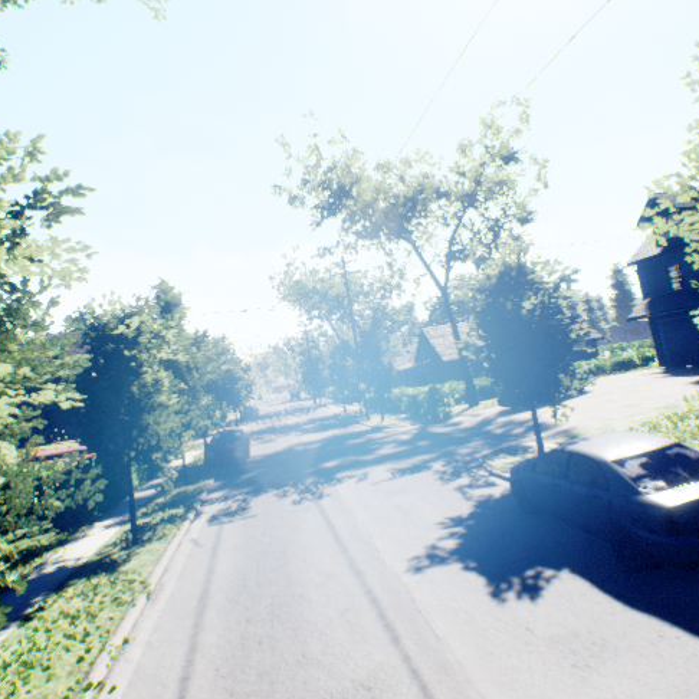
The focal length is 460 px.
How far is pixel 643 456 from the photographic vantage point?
7.60 m

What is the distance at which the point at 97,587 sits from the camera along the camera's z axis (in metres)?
9.05

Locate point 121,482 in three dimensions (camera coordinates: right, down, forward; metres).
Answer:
(-8.57, 4.93, 17.20)

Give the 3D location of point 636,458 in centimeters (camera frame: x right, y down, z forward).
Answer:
(450, 168, 760)

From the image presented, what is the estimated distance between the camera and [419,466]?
16.3m

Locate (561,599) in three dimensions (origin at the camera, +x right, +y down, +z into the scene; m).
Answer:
(2.90, 3.42, 6.73)

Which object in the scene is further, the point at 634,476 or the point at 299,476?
the point at 299,476

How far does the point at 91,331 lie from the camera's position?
1128 centimetres

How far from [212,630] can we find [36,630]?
3.11m

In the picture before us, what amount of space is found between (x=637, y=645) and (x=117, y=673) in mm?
6517

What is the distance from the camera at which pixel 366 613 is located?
704 cm

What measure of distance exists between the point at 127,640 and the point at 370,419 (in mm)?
27413

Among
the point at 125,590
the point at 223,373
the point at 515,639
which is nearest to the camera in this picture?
the point at 515,639

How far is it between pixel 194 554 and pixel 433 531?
17.7 ft

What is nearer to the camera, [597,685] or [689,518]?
[597,685]

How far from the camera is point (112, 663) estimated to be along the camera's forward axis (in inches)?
261

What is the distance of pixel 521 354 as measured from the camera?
40.8 ft

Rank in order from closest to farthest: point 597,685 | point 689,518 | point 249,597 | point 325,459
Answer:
point 597,685
point 689,518
point 249,597
point 325,459

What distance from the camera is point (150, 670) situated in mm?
6331

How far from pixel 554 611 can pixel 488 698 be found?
1896 mm

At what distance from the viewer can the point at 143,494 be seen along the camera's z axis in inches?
714

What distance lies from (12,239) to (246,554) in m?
7.94

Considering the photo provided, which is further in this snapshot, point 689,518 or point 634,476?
point 634,476
